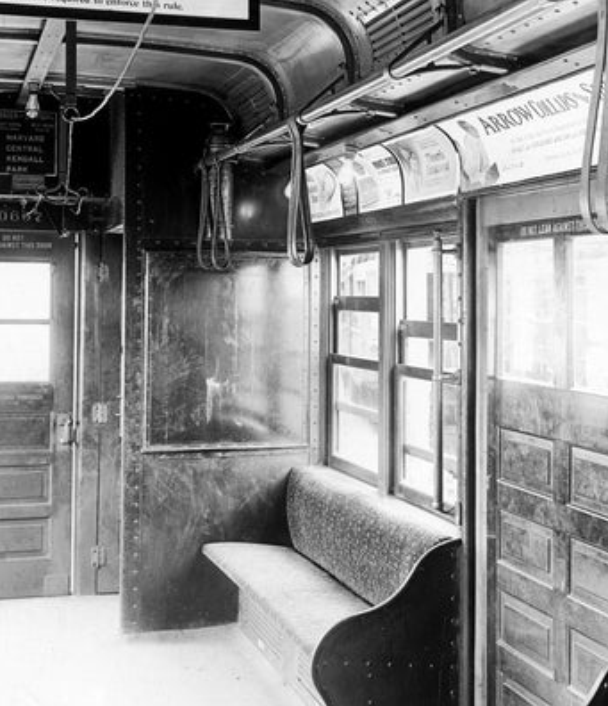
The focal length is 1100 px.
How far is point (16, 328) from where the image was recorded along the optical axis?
286 inches

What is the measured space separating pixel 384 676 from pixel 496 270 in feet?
5.59

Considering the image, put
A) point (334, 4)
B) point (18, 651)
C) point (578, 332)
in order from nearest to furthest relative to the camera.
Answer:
point (578, 332)
point (334, 4)
point (18, 651)

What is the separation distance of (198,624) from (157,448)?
1.06 meters

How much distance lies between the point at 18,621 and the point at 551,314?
418 centimetres

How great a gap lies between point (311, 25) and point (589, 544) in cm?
265

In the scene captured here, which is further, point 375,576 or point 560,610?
point 375,576

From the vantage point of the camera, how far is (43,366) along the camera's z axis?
7.30 meters

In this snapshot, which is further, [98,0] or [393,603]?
[393,603]

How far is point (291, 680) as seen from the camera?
529 centimetres

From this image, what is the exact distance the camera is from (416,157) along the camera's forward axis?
505 centimetres

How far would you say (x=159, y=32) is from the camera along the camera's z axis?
5.26 m

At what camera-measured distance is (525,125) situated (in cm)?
406

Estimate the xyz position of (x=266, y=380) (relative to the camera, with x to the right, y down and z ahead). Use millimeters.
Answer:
(-223, 166, 6587)

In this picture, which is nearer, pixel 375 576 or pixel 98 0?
pixel 98 0

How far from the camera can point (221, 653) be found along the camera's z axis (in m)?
6.02

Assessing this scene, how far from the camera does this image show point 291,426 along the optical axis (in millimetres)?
6612

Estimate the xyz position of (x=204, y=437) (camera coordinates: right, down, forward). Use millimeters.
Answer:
(-581, 495, 6433)

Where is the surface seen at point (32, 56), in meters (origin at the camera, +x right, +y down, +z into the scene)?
(-1.40, -1.54, 5.80)

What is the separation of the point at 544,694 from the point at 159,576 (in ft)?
9.54

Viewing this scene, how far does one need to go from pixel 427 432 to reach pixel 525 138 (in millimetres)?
1778

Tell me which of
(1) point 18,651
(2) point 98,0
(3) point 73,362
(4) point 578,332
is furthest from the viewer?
(3) point 73,362

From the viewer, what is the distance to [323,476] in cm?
622
